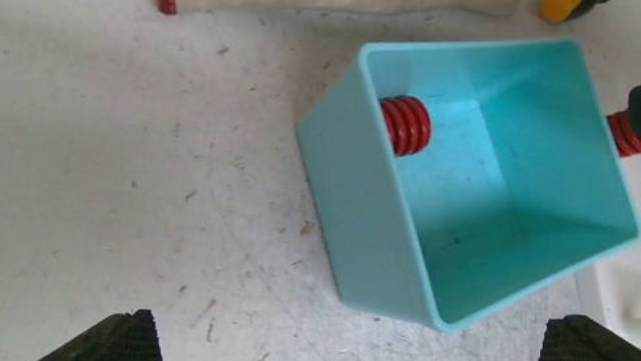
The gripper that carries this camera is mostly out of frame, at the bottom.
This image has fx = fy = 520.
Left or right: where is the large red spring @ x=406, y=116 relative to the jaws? right
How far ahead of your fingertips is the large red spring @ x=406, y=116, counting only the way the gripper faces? 0.169 m
